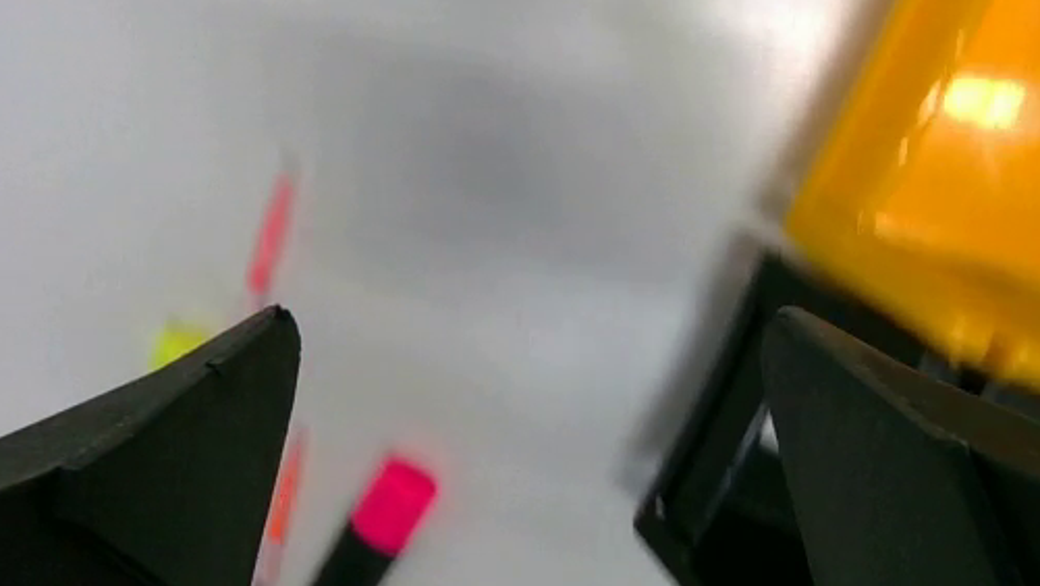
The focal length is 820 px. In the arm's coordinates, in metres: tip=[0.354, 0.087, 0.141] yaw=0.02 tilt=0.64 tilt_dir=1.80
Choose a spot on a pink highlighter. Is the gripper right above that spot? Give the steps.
Pink highlighter: pixel (364, 547)
Going straight down, the gripper lands at: (597, 165)
Gap right in the image ≈ -0.095 m
Gap up in the image ≈ -0.162 m
Image right, in the arm's axes = (cos(yaw), sin(yaw)) = (cos(0.02), sin(0.02)) = (1.000, 0.020)
Image up, in the arm's axes = (-sin(yaw), cos(yaw)) = (-0.020, 1.000)
Move = gap right * image right + gap up * image up = -0.095 * (1.000, 0.020) + (-0.162) * (-0.020, 1.000) = (-0.092, -0.164) m
Goal = tip + move = (0.354, 0.087) + (-0.092, -0.164) = (0.262, -0.077) m
Length of the move = sqrt((-0.092)^2 + (-0.164)^2) = 0.188 m
Lined up (within 0.02 m)? 0.188 >= 0.02, so no
